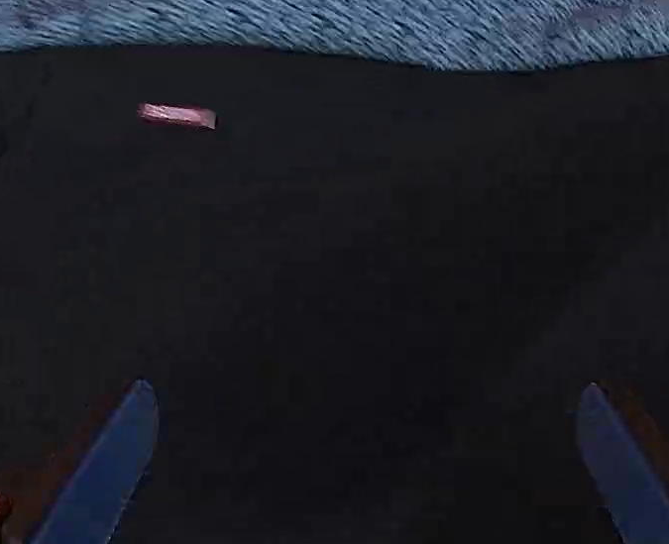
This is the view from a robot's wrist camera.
**Question:** Need depth of the spot at pixel (119, 453) from the camera.
**Answer:** approximately 10.0 cm

**Question:** Who's farther from the camera here, the spot at pixel (337, 164) or the spot at pixel (626, 446)?
**Answer:** the spot at pixel (337, 164)

**Question:** How far does the camera sit from the spot at pixel (122, 274)?
**Answer:** approximately 17.9 cm

**Question:** Give me the difference in range between the spot at pixel (381, 50) and the spot at pixel (479, 525), the first being farther.
**Answer:** approximately 3.0 cm

